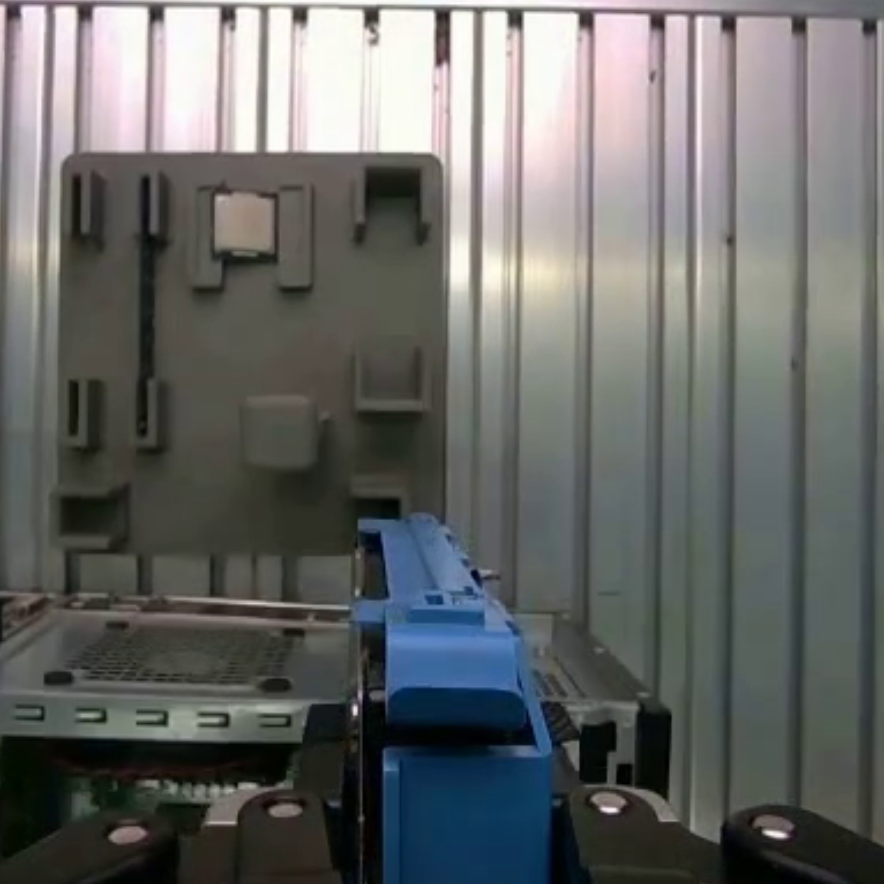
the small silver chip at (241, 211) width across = 33 millimeters
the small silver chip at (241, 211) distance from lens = 488 millimeters
